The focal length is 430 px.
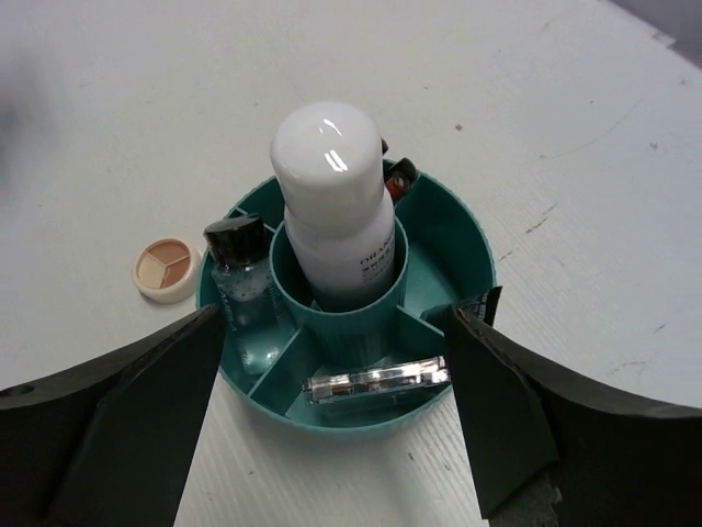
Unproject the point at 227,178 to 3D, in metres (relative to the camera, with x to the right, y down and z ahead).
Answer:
(-0.105, -0.078, 0.364)

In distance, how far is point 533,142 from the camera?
36.0 cm

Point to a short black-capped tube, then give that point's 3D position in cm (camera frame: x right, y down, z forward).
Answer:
(238, 279), at (-5.6, 0.5, 21.5)

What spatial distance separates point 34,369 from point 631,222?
0.45 metres

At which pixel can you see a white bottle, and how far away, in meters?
[335, 197], 0.136 meters

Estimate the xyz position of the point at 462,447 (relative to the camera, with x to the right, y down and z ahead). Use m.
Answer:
(0.068, 0.108, 0.261)

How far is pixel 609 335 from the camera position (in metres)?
0.28

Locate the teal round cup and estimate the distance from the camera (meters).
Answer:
(439, 235), 0.267 meters

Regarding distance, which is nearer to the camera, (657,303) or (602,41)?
(657,303)

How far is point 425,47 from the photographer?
1.377 feet

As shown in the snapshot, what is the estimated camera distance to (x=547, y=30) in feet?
1.38

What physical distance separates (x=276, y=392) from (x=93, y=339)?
17.7 cm

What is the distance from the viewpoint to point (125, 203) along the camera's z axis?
1.181ft

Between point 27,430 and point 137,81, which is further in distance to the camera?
point 137,81

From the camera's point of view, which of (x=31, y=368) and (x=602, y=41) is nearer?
(x=31, y=368)

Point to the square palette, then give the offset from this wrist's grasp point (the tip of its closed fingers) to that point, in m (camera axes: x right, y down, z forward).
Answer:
[378,381], offset (0.019, 0.033, 0.042)

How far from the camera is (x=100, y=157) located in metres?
0.39

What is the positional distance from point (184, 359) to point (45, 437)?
0.05m

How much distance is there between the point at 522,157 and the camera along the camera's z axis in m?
0.35

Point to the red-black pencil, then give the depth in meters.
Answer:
(396, 171), 0.228 meters

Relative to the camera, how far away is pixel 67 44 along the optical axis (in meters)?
0.46

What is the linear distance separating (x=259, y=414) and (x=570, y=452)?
0.782 ft
